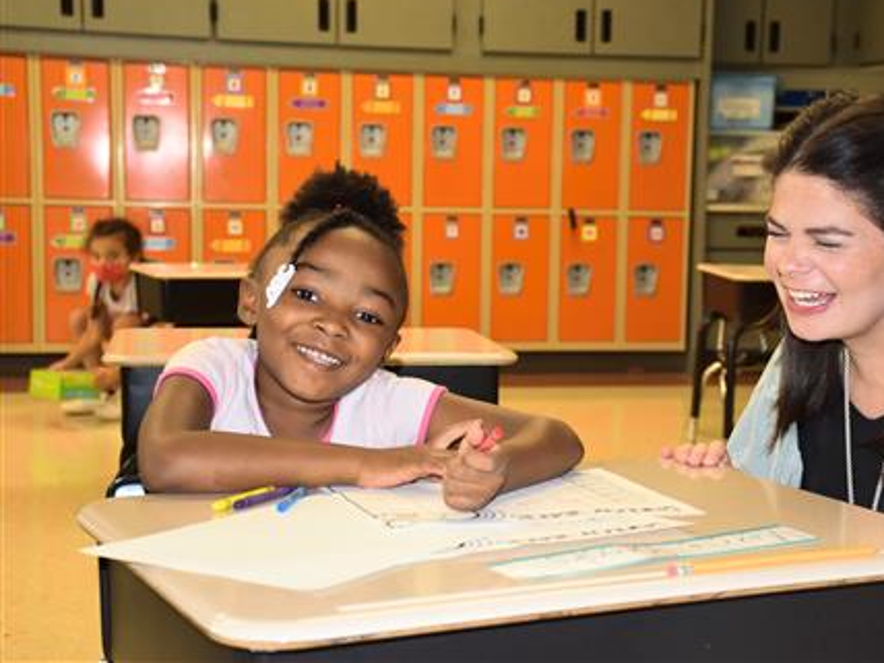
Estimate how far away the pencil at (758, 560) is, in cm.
102.6
